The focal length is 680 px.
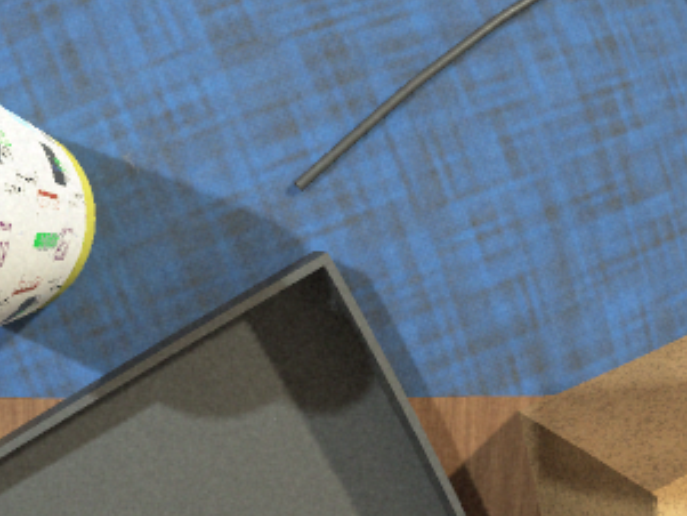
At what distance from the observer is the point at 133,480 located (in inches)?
7.51

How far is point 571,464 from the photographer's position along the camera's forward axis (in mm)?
182

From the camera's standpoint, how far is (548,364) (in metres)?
0.218

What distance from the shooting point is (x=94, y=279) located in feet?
0.627

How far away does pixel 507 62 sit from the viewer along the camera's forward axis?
0.700ft

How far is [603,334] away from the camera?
0.222m

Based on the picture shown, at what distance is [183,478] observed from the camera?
0.194m

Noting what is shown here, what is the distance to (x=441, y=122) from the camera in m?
0.210
